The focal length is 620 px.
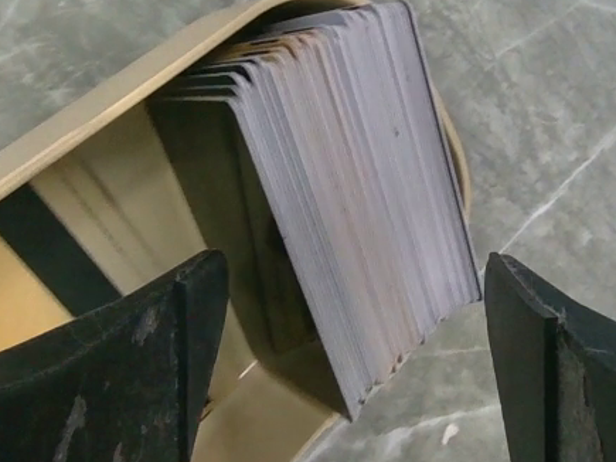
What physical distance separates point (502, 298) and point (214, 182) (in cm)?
8.3

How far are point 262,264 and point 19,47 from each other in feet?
0.268

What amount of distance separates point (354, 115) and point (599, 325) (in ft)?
0.243

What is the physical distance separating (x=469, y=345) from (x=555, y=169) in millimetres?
92

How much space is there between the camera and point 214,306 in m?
0.142

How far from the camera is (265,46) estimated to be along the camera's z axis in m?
0.136

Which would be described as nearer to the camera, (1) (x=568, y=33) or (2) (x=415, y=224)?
(2) (x=415, y=224)

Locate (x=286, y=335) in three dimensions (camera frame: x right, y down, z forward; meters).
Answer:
(-0.006, 0.031, 0.188)

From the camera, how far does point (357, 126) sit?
142 millimetres

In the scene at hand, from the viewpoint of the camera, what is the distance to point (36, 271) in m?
0.158

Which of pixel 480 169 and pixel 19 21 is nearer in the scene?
pixel 19 21

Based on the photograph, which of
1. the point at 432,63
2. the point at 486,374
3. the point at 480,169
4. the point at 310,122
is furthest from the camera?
the point at 486,374

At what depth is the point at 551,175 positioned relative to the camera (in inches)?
10.94

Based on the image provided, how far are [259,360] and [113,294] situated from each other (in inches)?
2.05

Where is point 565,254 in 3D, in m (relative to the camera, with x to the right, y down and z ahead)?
(0.129, 0.012, 0.295)

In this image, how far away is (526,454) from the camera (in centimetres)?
10.5

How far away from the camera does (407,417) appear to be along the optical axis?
25.1 centimetres

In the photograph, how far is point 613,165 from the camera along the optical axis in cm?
30.7

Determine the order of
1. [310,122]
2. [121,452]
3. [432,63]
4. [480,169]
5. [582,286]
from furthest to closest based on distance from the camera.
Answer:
[582,286] → [480,169] → [432,63] → [310,122] → [121,452]

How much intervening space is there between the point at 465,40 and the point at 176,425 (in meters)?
0.181

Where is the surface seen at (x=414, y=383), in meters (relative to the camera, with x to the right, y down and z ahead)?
(0.044, 0.061, 0.250)

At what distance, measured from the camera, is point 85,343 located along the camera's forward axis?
0.094 meters

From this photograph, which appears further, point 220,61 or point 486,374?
point 486,374
